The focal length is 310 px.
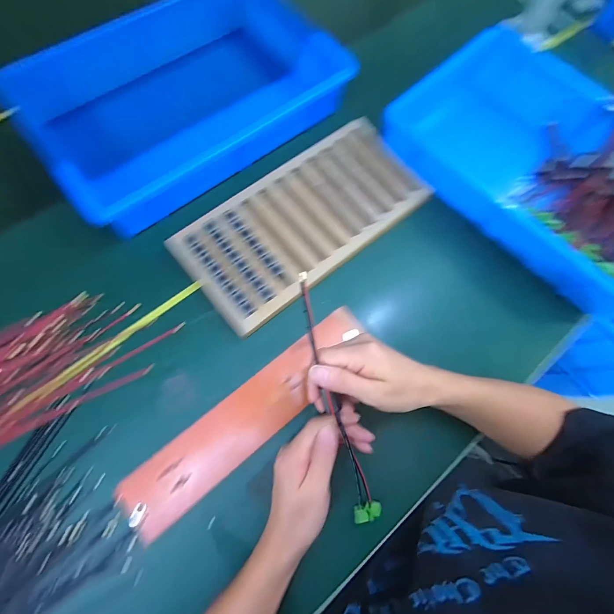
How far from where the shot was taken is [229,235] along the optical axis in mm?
436

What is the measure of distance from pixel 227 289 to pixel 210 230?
0.091 m

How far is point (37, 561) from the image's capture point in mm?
330

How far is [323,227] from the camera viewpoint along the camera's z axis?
45.3 cm

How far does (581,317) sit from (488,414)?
0.246m

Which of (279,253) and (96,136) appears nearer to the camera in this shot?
(279,253)

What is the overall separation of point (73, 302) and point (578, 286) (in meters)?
0.693

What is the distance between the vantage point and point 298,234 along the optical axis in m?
0.445

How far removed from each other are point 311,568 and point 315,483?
131mm

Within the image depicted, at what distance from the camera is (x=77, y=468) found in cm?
36.5

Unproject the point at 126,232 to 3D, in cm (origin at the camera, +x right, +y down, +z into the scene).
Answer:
(-25.1, -10.4, 43.2)

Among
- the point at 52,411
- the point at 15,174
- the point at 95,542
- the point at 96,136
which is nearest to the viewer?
the point at 95,542

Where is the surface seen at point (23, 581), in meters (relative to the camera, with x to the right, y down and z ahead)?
(-0.295, 0.285, 0.323)

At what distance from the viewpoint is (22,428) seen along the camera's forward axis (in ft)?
1.222

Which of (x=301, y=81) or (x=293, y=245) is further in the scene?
(x=301, y=81)

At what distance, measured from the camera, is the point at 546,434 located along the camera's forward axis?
33.4 cm

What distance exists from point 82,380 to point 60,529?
0.162 metres

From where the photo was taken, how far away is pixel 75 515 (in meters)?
0.348

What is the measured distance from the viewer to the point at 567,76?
0.494 m

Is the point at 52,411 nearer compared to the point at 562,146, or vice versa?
the point at 52,411

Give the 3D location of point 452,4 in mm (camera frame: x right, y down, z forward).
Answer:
(328, -683, 701)

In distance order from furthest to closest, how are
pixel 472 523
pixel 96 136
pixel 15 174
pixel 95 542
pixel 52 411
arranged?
1. pixel 15 174
2. pixel 96 136
3. pixel 52 411
4. pixel 95 542
5. pixel 472 523

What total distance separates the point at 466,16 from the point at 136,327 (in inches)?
37.51
